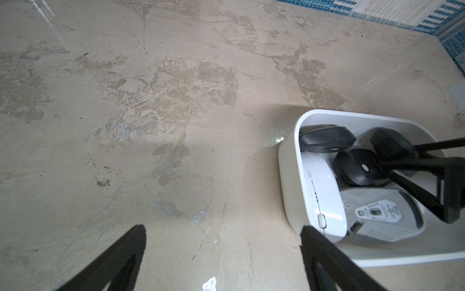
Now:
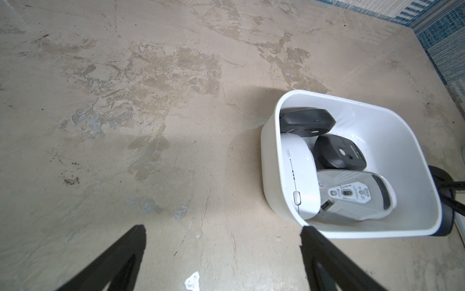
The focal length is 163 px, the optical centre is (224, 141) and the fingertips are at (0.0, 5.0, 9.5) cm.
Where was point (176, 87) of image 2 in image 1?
[196, 98]
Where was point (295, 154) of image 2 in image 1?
[316, 174]
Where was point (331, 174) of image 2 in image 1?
[355, 192]
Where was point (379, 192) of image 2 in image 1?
[409, 209]
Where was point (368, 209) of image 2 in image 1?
[400, 229]
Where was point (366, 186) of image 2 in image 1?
[394, 203]
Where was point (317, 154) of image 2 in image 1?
[338, 172]
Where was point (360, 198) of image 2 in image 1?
[390, 216]
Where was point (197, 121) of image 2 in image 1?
[215, 130]
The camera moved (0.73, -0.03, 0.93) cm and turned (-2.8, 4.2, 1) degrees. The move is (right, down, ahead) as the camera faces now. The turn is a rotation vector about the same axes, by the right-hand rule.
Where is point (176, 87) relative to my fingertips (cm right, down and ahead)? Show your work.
In image 1: (196, 98)
Lens distortion: small
Corrected for the turn = (196, 98) rotated by (2.8, -4.2, -1) degrees = (182, 89)
Parallax in x = 182 - 176 = 6 px, too small to triangulate
Estimated depth ≈ 23.8 cm
Right of the camera ≈ -7.1 cm
Down from the camera ≈ -7.3 cm
From the fingertips = (right, down, depth) - fingertips = (-7.1, -7.3, 23.8) - (0.0, 5.0, 9.5) = (-7.1, -12.3, 14.3) cm
Would the fingertips close on that exact spot? no
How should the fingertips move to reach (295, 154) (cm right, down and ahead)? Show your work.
In image 1: (316, 174)
Lens distortion: small
Corrected for the turn = (316, 174) rotated by (2.8, -4.2, -1) degrees = (301, 163)
Parallax in y = 163 - 154 = 9 px, too small to triangulate
Estimated depth ≈ 21.2 cm
Right of the camera = (x - centre x) * depth / focal length = (295 - 224) * 21.2 / 163 = 9.2 cm
Down from the camera = (y - centre y) * depth / focal length = (154 - 141) * 21.2 / 163 = 1.7 cm
From the fingertips = (right, down, depth) - fingertips = (9.2, 1.7, 21.2) - (0.0, 5.0, 9.5) = (9.2, -3.3, 11.7) cm
Would the fingertips close on that exact spot? no
